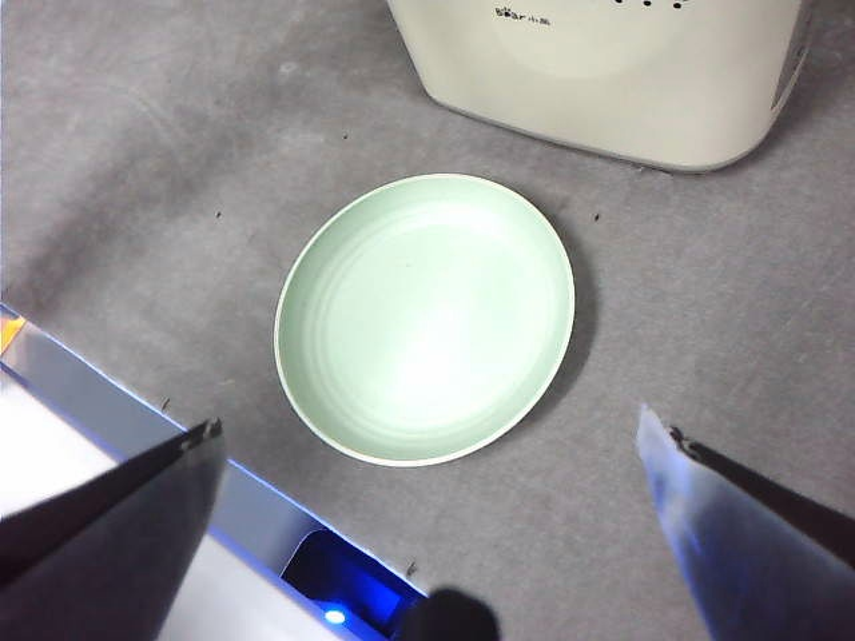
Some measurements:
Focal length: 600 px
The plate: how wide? ~19.7 centimeters
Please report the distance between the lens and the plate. ~39.5 centimeters
